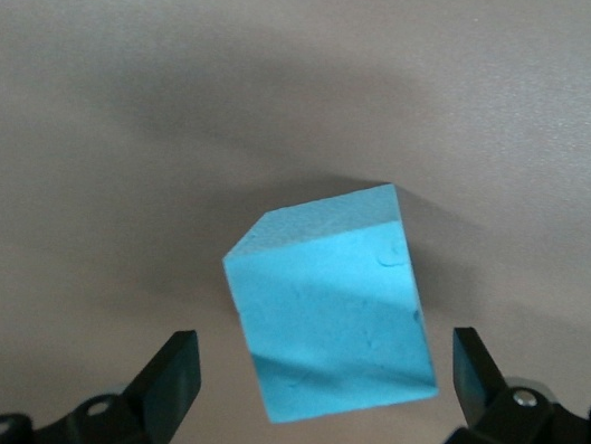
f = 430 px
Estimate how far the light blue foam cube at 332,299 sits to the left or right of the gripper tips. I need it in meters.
0.003 m right
